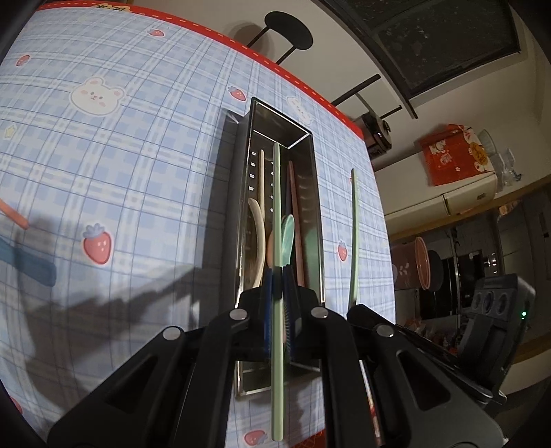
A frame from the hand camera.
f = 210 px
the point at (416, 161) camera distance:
1431 mm
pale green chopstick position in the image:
(276, 207)
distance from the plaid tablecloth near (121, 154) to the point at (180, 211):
76 mm
